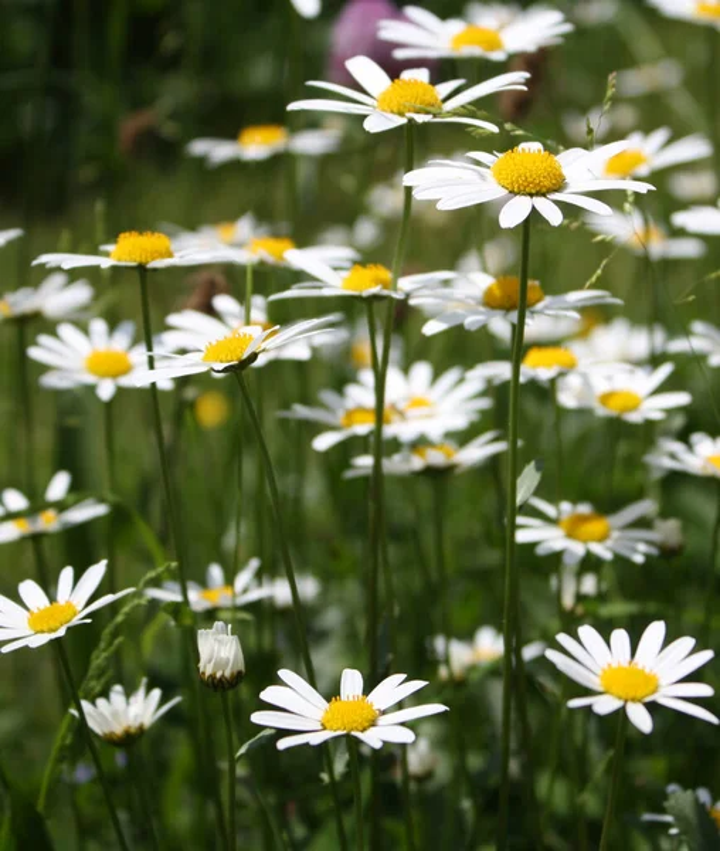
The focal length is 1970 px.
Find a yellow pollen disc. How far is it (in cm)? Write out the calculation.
Pixel: (529, 172)
Opposite edges: (492, 168), (564, 176)
Size in pixels = √((564 - 492)² + (176 - 168)²) = 72 px
Physical size ≈ 1.6 cm
Depth = focal length × physical size / size in pixels = 1970 × 1.6 / 72 = 43.8 cm
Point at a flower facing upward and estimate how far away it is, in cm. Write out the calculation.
Pixel: (343, 711)
Opposite edges: (250, 716), (447, 709)
Size in pixels = √((447 - 250)² + (716 - 709)²) = 197 px
Physical size ≈ 4.0 cm
Depth = focal length × physical size / size in pixels = 1970 × 4.0 / 197 = 40.0 cm
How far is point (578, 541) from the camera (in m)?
0.509
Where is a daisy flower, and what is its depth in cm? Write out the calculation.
Pixel: (523, 182)
Opposite edges: (407, 185), (654, 187)
Size in pixels = √((654 - 407)² + (187 - 185)²) = 247 px
Physical size ≈ 5.4 cm
Depth = focal length × physical size / size in pixels = 1970 × 5.4 / 247 = 43.1 cm
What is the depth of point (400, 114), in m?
0.460
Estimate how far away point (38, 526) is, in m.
0.543
